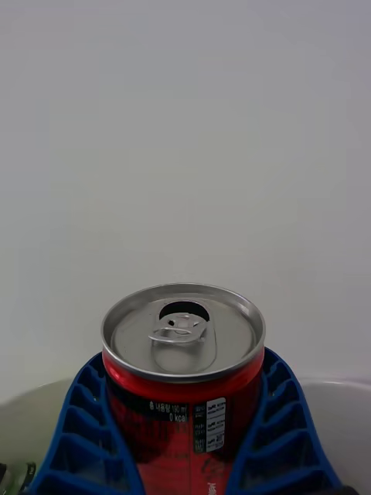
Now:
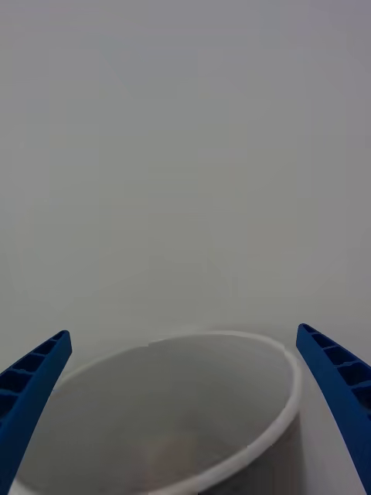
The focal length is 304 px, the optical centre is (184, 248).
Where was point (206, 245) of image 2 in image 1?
out of view
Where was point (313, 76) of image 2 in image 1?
out of view
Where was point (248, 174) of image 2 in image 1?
out of view
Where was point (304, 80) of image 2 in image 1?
out of view
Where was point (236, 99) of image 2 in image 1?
out of view
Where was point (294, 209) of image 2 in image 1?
out of view
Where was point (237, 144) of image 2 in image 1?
out of view
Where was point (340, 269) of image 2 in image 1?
out of view
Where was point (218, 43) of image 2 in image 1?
out of view
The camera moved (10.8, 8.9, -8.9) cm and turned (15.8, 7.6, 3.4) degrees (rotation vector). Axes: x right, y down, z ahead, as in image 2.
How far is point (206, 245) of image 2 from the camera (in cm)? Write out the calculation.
In image 1: out of view, so can't triangulate
Depth by eye ~ 32.3 cm
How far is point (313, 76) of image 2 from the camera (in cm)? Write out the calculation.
In image 1: out of view, so can't triangulate
Depth by eye ~ 30.7 cm
